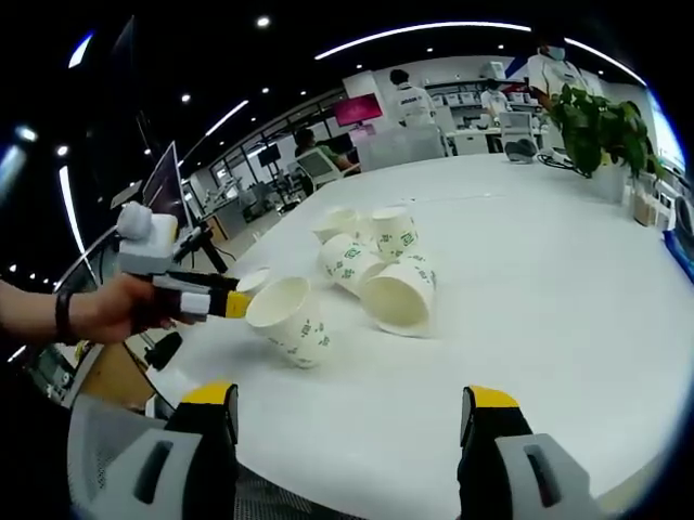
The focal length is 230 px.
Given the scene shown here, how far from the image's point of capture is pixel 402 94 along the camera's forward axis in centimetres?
168.1

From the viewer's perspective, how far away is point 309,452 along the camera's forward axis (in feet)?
0.51

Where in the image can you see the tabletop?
(564, 282)

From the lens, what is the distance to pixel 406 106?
1.75 meters

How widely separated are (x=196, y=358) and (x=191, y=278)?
0.551 ft

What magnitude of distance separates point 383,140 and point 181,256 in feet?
3.41

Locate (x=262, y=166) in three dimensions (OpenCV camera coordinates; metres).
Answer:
(-1.568, -2.047, 3.575)

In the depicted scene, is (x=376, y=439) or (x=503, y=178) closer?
(x=376, y=439)

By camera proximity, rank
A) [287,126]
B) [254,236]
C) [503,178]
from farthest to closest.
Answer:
[287,126] > [254,236] > [503,178]

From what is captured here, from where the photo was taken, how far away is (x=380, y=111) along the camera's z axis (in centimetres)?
232.3

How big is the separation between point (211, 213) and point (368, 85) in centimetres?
420.7

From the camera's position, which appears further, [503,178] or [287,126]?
[287,126]

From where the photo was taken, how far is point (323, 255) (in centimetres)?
31.2

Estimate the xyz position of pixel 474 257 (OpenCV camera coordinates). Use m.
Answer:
(0.181, -0.030, 0.291)

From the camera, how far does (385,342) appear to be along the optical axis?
23.3 centimetres

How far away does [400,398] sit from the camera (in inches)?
6.93

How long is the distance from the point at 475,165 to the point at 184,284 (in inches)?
36.72

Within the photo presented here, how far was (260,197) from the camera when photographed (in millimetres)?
4722
